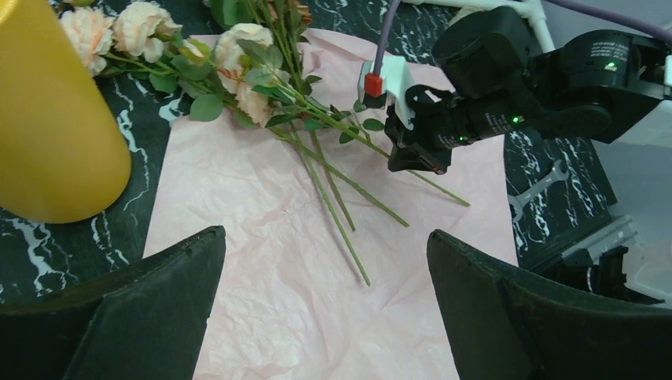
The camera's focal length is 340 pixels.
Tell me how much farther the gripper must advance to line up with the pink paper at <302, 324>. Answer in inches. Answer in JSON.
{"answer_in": 2.3}
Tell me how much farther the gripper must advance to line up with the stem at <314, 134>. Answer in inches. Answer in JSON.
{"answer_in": 11.3}
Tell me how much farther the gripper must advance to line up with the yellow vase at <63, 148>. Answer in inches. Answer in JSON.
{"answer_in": 3.4}
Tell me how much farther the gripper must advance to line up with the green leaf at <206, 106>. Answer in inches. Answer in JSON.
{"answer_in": 10.3}
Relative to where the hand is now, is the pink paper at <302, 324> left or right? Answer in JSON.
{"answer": "left"}
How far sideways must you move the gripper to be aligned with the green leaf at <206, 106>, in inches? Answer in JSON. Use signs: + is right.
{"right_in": -5.8}
